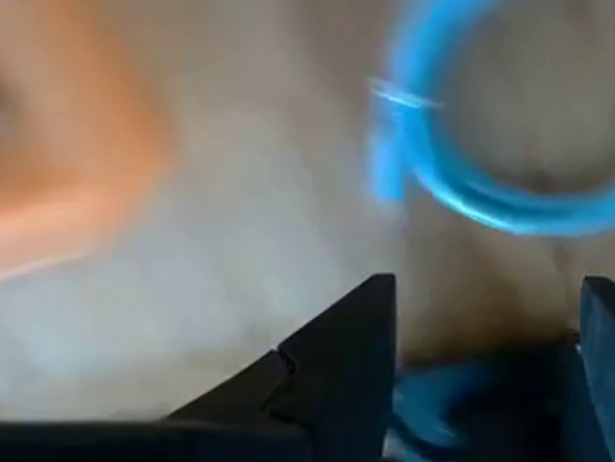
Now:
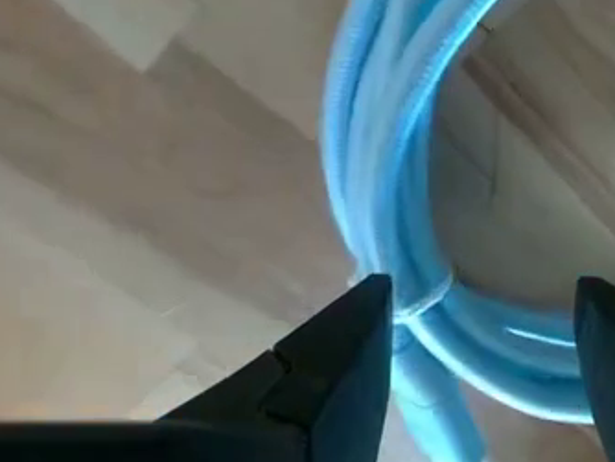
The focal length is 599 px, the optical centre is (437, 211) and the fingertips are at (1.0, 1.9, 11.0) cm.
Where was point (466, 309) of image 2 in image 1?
[441, 130]
